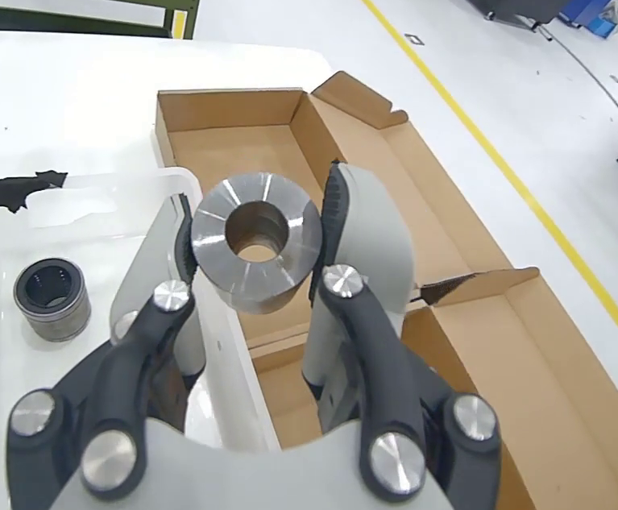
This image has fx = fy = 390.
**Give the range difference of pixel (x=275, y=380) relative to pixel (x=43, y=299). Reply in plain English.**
Behind pixel (x=43, y=299), at a greater camera distance, sits pixel (x=275, y=380), by 8.2 cm.

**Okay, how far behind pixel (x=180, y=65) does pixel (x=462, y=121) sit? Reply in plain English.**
Behind pixel (x=180, y=65), at a greater camera distance, sits pixel (x=462, y=121), by 136.2 cm.

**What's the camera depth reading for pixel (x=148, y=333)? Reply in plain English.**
Pixel (x=148, y=333) sits 8.0 cm from the camera.

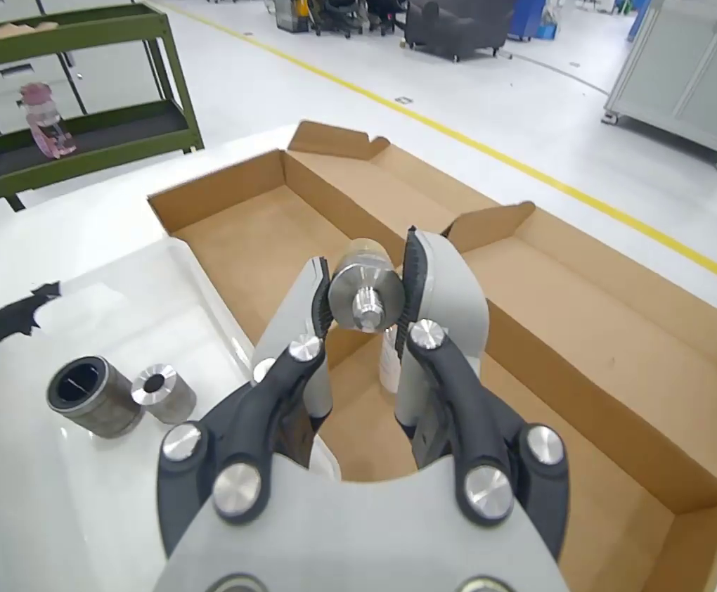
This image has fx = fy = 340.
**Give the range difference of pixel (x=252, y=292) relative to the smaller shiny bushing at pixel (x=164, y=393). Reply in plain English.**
Behind the smaller shiny bushing at pixel (x=164, y=393), at a greater camera distance, sits pixel (x=252, y=292), by 12.4 cm.

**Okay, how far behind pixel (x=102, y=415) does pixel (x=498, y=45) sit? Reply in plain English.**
Behind pixel (x=102, y=415), at a greater camera distance, sits pixel (x=498, y=45), by 261.1 cm.

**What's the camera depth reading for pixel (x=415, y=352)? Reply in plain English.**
Pixel (x=415, y=352) sits 9.0 cm from the camera.

